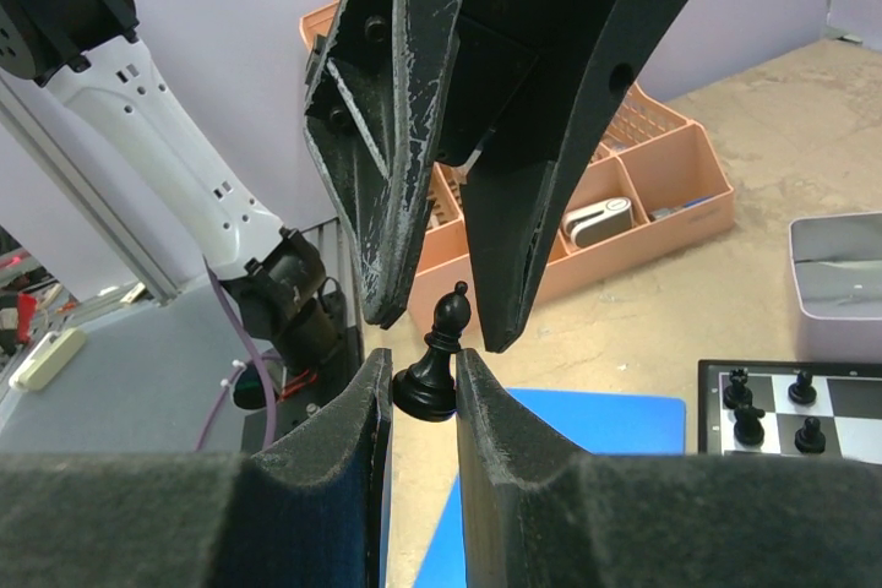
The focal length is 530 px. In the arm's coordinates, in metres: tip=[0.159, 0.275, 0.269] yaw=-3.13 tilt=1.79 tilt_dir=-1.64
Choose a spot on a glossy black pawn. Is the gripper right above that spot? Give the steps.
Glossy black pawn: pixel (423, 385)
Going straight down, the gripper lands at: (425, 356)
Offset right in the image ~ 0.001 m
Offset up in the image ~ -0.015 m
Image right, in the arm's axes = (cos(yaw), sin(yaw)) = (cos(-3.13), sin(-3.13)) = (-1.000, -0.012)
Image up, in the arm's axes = (-sin(yaw), cos(yaw)) = (0.012, -1.000)
Move = offset right * image right + offset up * image up = 0.001 * (-1.000, -0.012) + (-0.015) * (0.012, -1.000) = (-0.001, 0.015) m
New position = tip + move = (0.159, 0.275) + (-0.001, 0.015) = (0.158, 0.290) m
Length of the move = sqrt((-0.001)**2 + 0.015**2) = 0.015 m
Lined up (within 0.02 m)? 0.015 < 0.02, so yes
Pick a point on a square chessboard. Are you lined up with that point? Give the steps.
Square chessboard: pixel (874, 409)
Going straight down, the gripper lands at: (425, 356)
Offset right in the image ~ 0.209 m
Offset up in the image ~ 0.111 m, after correcting for the viewing angle (in raw pixels, the point is below the landing spot)
Image right, in the arm's axes = (cos(yaw), sin(yaw)) = (cos(-3.13), sin(-3.13)) = (-1.000, -0.012)
Image up, in the arm's axes = (-sin(yaw), cos(yaw)) = (0.012, -1.000)
Move = offset right * image right + offset up * image up = 0.209 * (-1.000, -0.012) + 0.111 * (0.012, -1.000) = (-0.208, -0.114) m
New position = tip + move = (0.159, 0.275) + (-0.208, -0.114) = (-0.049, 0.161) m
Length of the move = sqrt((-0.208)**2 + (-0.114)**2) = 0.237 m
Lined up (within 0.02 m)? 0.237 >= 0.02, so no
